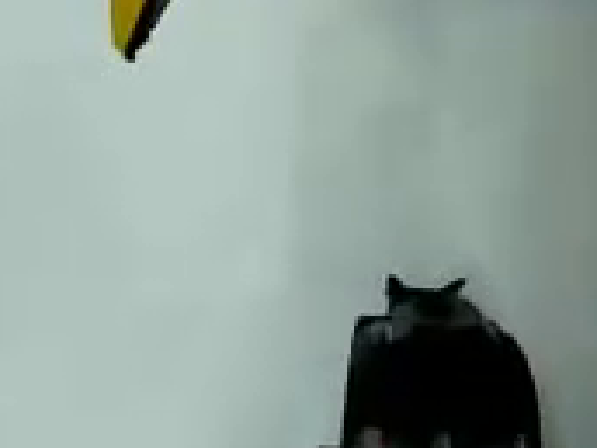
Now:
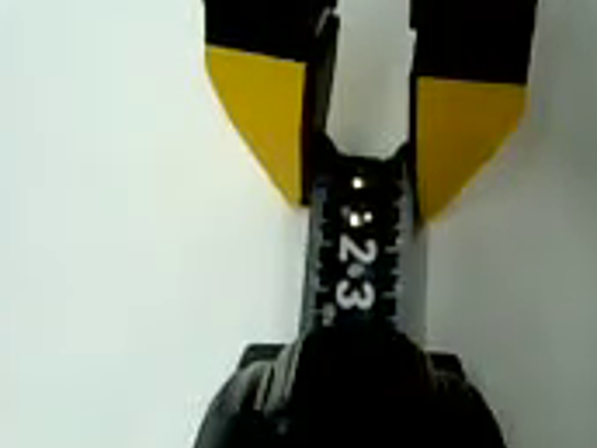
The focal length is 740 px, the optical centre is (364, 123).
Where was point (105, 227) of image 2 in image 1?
[232, 248]
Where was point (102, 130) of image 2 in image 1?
[223, 178]
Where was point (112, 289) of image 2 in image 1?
[240, 292]
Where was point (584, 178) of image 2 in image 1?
[570, 205]
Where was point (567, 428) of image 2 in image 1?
[561, 379]
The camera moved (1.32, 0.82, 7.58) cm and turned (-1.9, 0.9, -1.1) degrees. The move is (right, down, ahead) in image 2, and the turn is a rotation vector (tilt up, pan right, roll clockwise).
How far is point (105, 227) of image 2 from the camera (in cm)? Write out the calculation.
Same point in image 1: (232, 248)
Lens distortion: too large to triangulate
Estimated depth: about 17.0 cm
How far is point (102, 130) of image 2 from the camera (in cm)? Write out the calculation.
Same point in image 1: (223, 178)
Lens distortion: too large to triangulate
Estimated depth: about 18.2 cm
